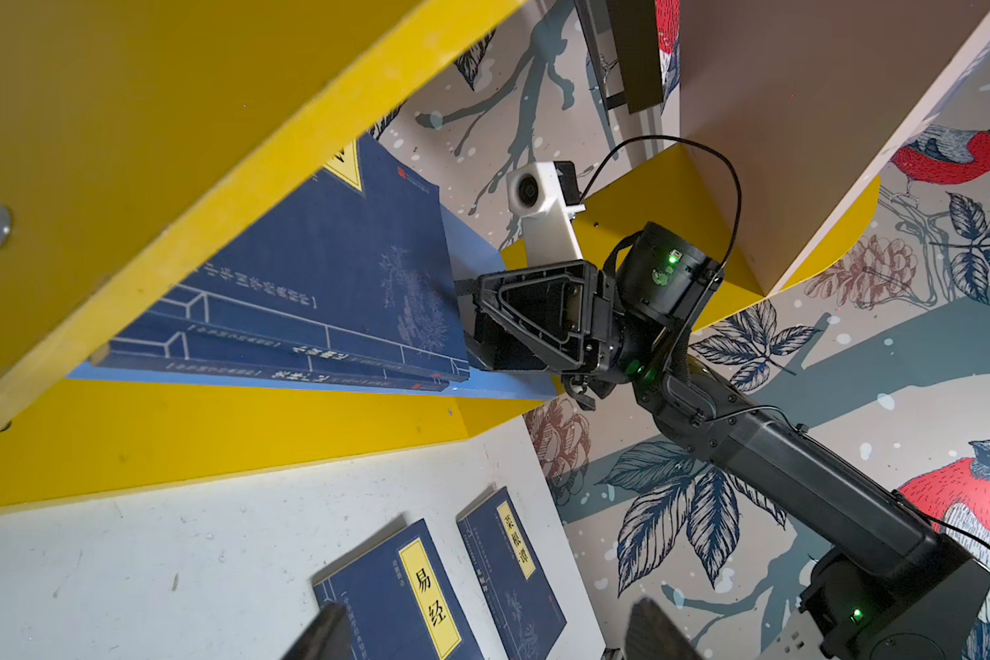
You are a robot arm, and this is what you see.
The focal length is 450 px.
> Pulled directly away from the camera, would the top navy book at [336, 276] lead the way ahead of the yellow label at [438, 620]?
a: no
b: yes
a
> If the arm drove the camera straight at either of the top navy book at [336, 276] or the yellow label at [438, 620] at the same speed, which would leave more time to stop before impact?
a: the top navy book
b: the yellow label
b
